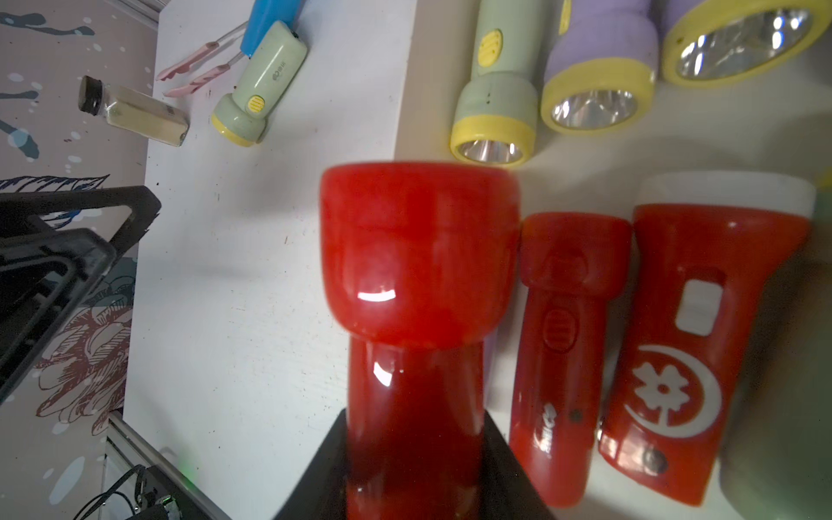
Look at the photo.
the pale green flashlight near (241, 112) sideways correction: 179 mm to the left.
L/R of the red flashlight near (720, 226) w.r.t. gripper: Right.
the red flashlight near (720, 226) axial distance ahead of gripper: 33 mm.
the red flashlight near (720, 226) up/down from approach axis (gripper frame): 52 mm up.
